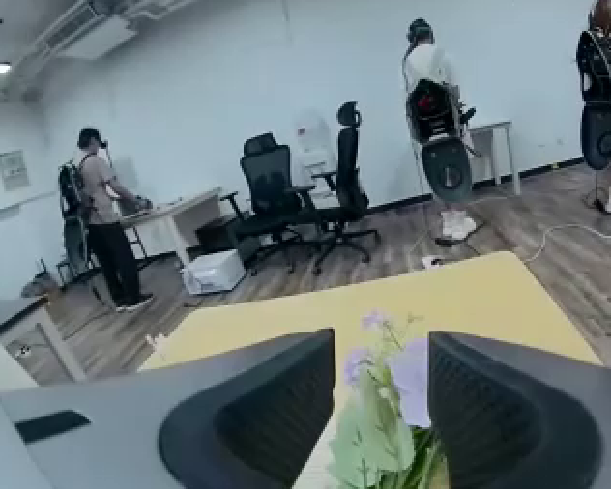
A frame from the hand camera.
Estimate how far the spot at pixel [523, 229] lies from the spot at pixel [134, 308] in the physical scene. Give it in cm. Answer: The distance from the spot at pixel [134, 308] to the spot at pixel [523, 229] is 385.8 cm.
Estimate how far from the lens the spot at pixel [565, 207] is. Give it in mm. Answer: The z-distance from the camera to the spot at pixel [565, 207] is 1978 mm.
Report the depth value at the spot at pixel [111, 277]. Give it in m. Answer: Seen from the camera, the spot at pixel [111, 277] lies at a depth of 3.160 m.
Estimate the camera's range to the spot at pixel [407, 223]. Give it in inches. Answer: The spot at pixel [407, 223] has a depth from the camera of 116.5 in.
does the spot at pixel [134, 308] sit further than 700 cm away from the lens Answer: No
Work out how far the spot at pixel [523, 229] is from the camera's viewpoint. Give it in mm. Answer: The range from the camera to the spot at pixel [523, 229] is 1997 mm.
